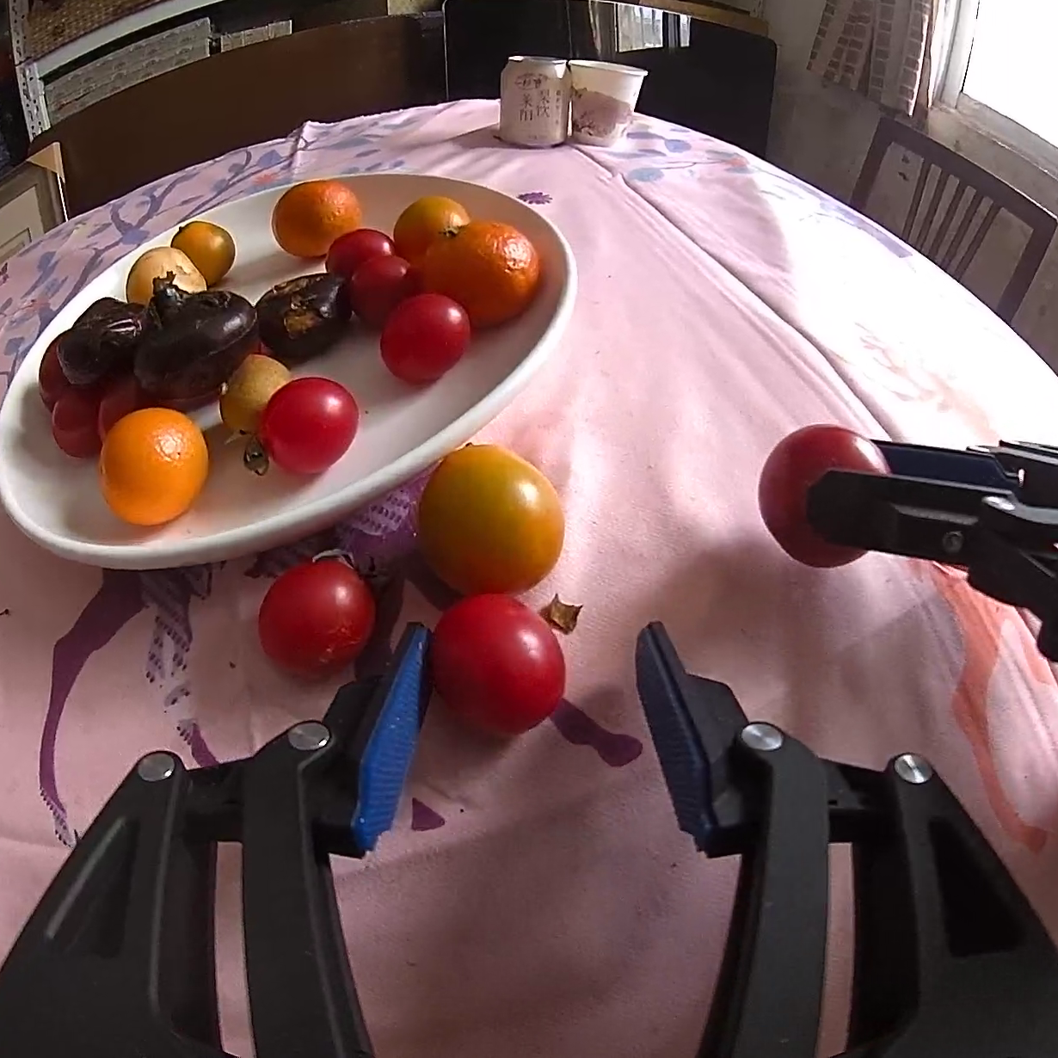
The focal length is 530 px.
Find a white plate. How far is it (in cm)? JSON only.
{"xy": [532, 351], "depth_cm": 14.7}
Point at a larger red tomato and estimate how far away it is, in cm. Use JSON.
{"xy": [496, 661], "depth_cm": 10.6}
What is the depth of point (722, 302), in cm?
24.3
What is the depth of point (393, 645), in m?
0.133
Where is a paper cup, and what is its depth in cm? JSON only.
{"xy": [607, 98], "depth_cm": 37.9}
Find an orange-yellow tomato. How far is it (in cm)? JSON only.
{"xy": [488, 515], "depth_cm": 12.1}
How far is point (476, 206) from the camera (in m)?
0.235
